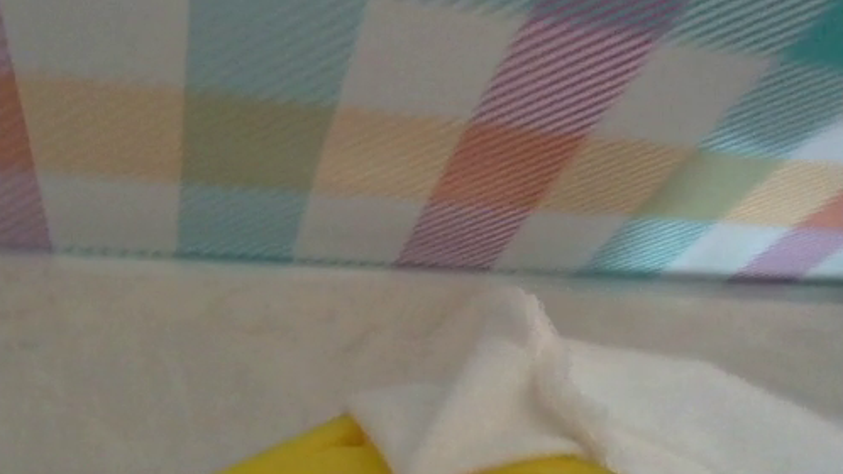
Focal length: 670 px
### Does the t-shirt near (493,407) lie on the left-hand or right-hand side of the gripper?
Right

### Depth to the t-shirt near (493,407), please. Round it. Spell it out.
Three inches

